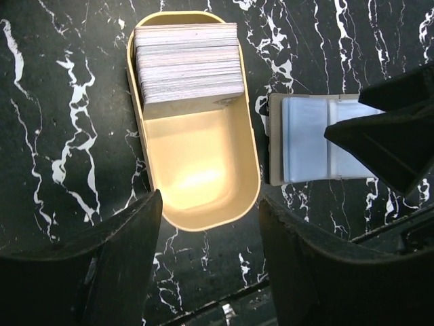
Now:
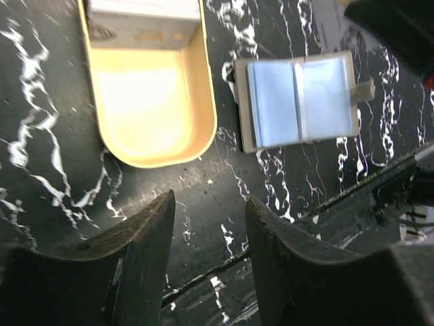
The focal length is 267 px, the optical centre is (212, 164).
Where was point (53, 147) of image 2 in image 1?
[90, 167]
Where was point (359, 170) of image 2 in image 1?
[388, 211]
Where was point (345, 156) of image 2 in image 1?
[374, 195]
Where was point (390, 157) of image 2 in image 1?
[425, 200]
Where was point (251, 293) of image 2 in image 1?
[262, 324]
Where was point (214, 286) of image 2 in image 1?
[225, 313]
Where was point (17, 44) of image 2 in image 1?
[70, 72]
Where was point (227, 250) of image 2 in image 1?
[242, 279]
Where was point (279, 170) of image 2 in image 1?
[303, 205]
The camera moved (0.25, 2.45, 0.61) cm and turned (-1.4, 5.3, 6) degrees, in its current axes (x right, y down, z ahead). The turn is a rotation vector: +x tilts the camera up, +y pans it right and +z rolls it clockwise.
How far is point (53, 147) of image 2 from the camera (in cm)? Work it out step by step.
Match in image 1: (90, 167)
Lens distortion: small
Without the rotation = (90, 167) rotated by (1.4, -5.3, -6) degrees = (60, 175)
Shift in y = 175 - 147 = 28 px
Pixels from centre = 175 - 164 = 11 px
Depth = (focal length * move down - pixels from centre * move ahead) / shift = (267 * 2.45 - 11 * 0.61) / 28 = (654.15 - 6.71) / 28 = 647.44 / 28 = 23.1 cm
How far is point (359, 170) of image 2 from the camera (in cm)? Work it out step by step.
Match in image 1: (388, 211)
Lens distortion: small
Without the rotation = (388, 211) rotated by (1.4, -5.3, -6) degrees = (357, 186)
Shift in y = 186 - 170 = 16 px
Pixels from centre = 186 - 164 = 22 px
Depth = (focal length * move down - pixels from centre * move ahead) / shift = (267 * 2.45 - 22 * 0.61) / 16 = (654.15 - 13.42) / 16 = 640.73 / 16 = 40.0 cm
